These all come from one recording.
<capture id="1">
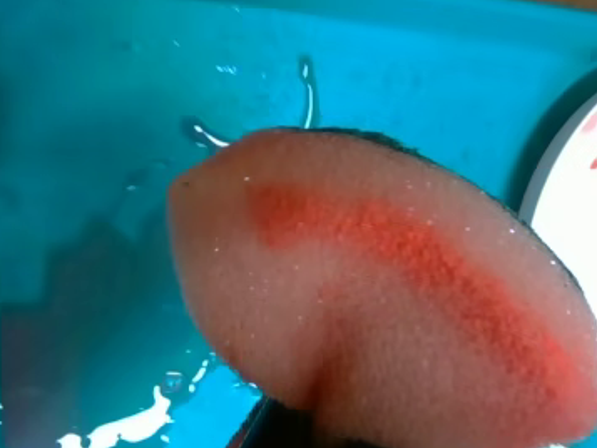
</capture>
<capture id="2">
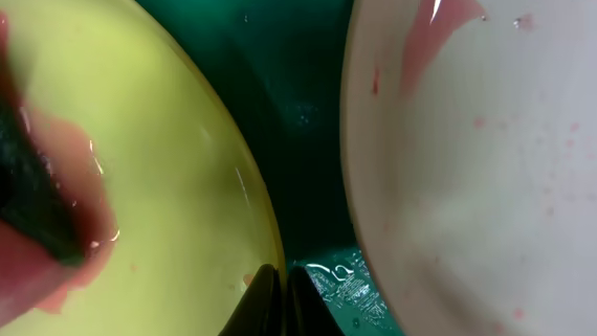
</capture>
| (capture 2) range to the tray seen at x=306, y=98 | 8.5 centimeters |
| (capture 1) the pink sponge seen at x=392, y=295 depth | 7.1 centimeters |
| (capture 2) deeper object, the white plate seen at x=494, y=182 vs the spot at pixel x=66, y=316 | The spot at pixel x=66, y=316 |
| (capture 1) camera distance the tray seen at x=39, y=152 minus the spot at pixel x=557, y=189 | -6.2 centimeters |
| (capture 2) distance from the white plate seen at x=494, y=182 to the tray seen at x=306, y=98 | 5.1 centimeters |
